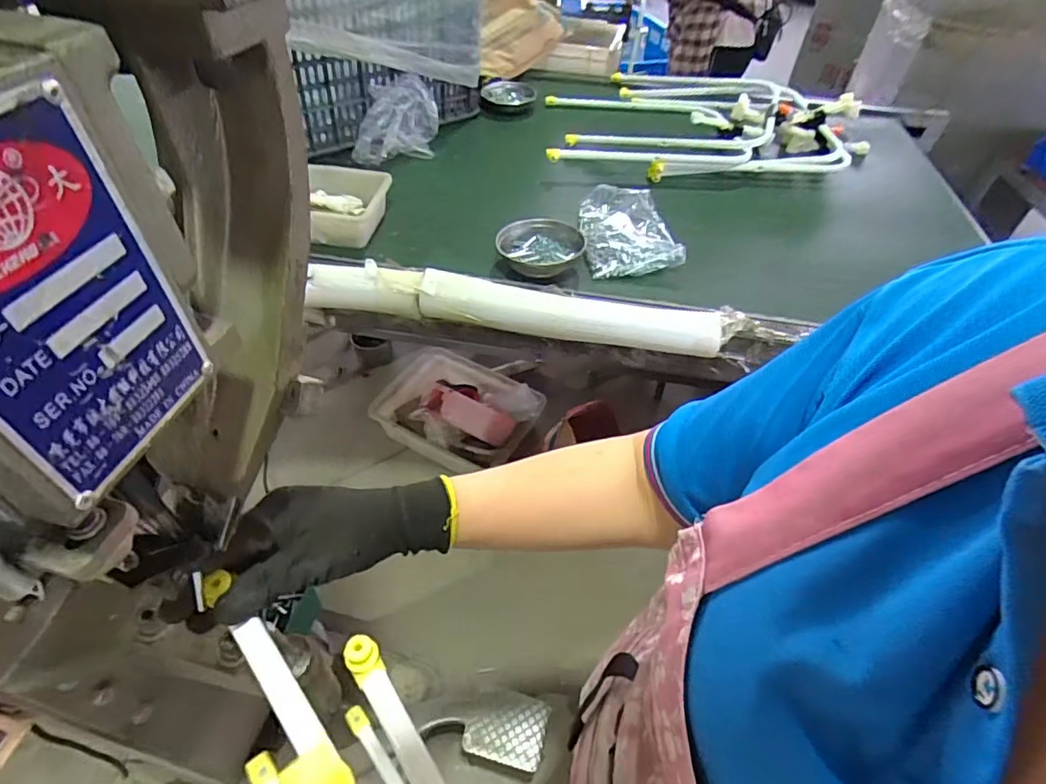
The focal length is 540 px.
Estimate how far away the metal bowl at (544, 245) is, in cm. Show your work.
Edges: (495, 247), (584, 247)
Real span ≈ 15.9 cm
Span in pixels = 584 - 495 = 89 px
Depth = focal length × real span / span in pixels = 540 × 15.9 / 89 = 96.5 cm
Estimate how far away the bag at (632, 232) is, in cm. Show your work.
Edges: (584, 248), (685, 248)
Real span ≈ 19.5 cm
Span in pixels = 685 - 584 = 101 px
Depth = focal length × real span / span in pixels = 540 × 19.5 / 101 = 104.3 cm
